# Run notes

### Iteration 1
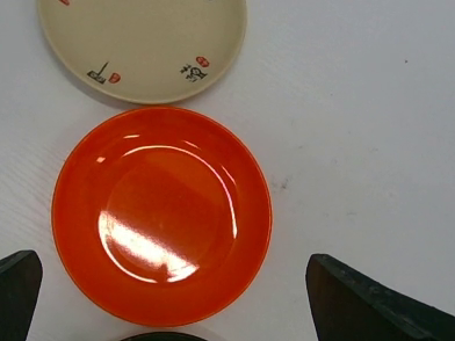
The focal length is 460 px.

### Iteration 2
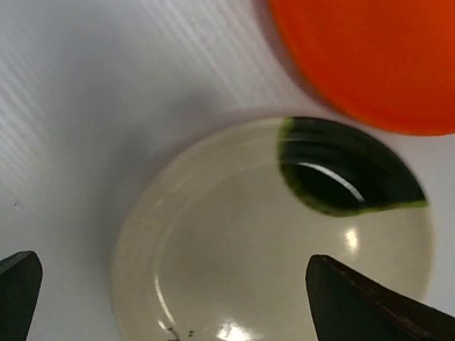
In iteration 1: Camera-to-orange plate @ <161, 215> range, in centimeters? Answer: 32.3
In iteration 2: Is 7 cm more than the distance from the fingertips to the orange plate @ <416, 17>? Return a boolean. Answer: false
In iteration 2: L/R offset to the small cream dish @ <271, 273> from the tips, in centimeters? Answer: right 4.4
